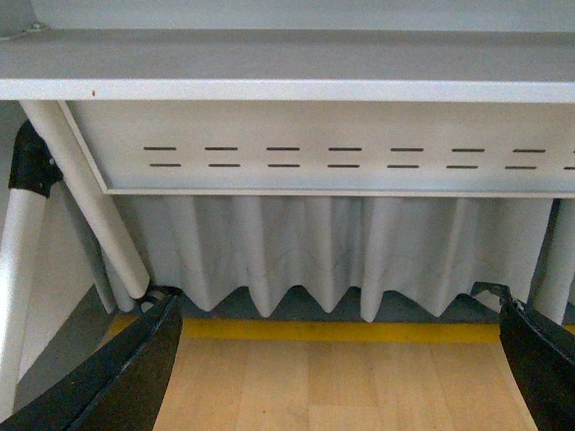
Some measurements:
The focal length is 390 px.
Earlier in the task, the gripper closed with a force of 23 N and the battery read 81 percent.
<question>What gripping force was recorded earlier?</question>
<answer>The recorded gripping force was 23 N.</answer>
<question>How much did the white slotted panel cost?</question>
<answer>Can't tell from the photo</answer>
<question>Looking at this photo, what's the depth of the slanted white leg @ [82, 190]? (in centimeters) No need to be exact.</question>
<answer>59 cm</answer>
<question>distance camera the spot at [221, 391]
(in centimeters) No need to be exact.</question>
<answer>70 cm</answer>
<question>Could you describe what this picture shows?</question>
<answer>Two dark gripper fingers reach over a light wood-look surface, facing a white table-like structure with a slotted panel and a pleated grey curtain below it.</answer>
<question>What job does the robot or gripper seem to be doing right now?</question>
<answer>Can't tell; nothing is being gripped</answer>
